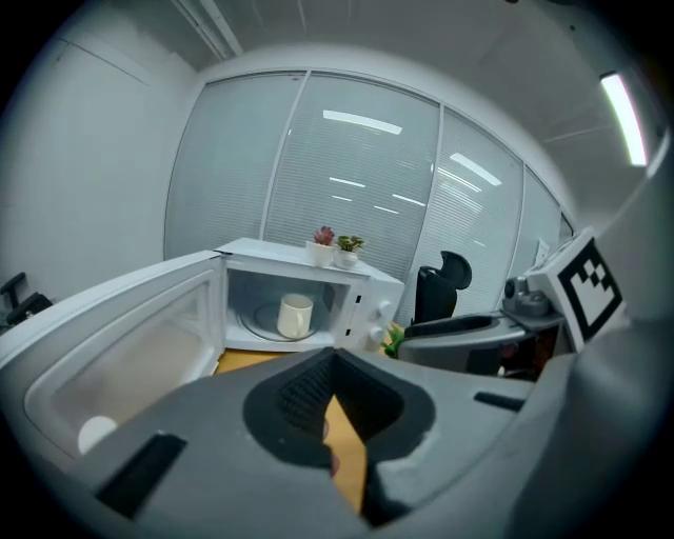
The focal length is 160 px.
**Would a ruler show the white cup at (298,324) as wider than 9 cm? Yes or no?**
No.

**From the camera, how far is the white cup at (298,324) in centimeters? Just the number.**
37

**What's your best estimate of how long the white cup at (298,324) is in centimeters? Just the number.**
11

